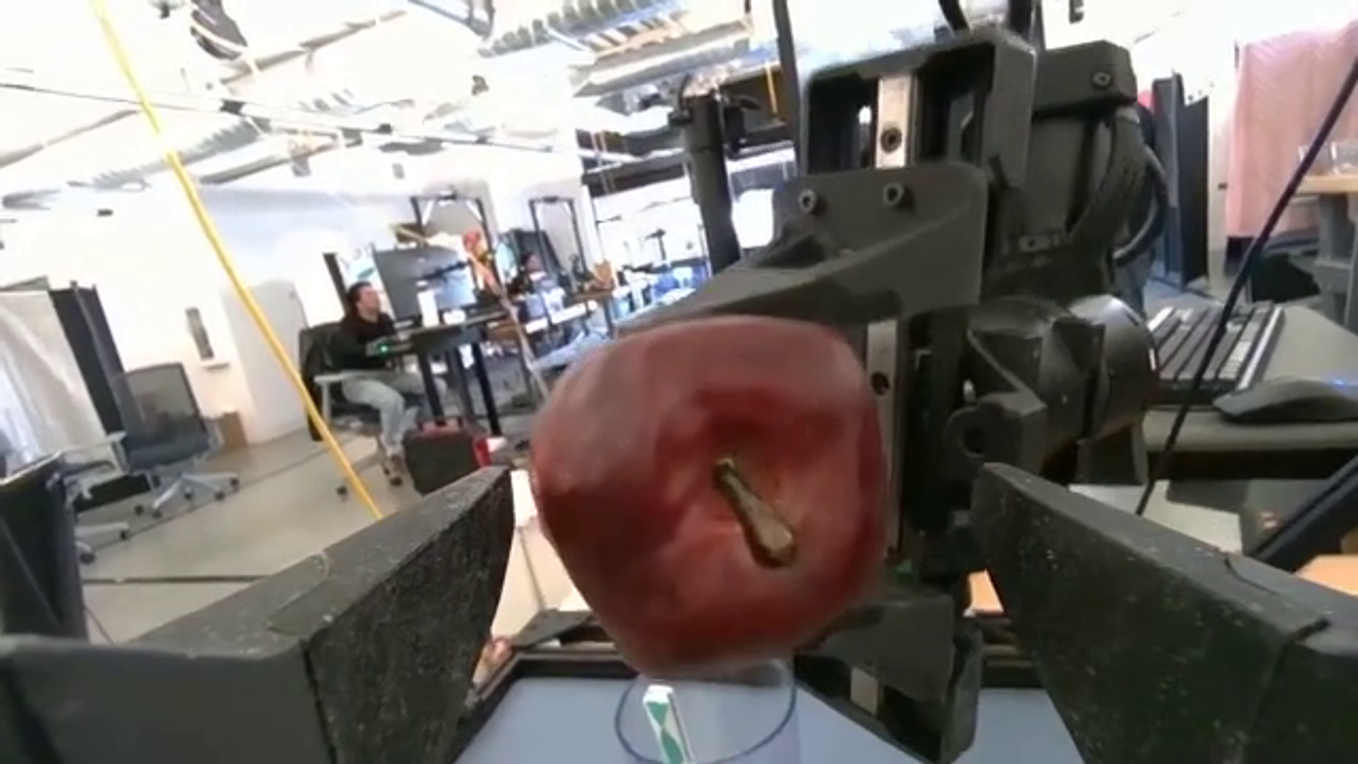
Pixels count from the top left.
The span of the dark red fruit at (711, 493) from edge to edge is 5 cm.
